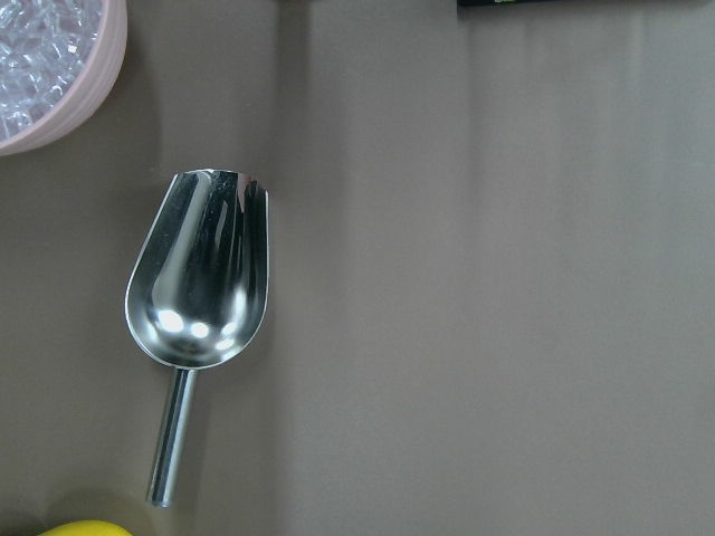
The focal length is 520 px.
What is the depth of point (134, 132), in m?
0.396
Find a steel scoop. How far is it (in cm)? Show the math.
Pixel: (201, 292)
Edges: (125, 310), (236, 355)
Size in the image = √((236 - 125)² + (355 - 310)²) = 120 px
Physical size ≈ 8.2 cm
Depth = focal length · physical size / size in the image = 520 · 8.2 / 120 = 35.5 cm
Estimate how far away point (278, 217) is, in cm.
39.9
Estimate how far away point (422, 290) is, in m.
0.402
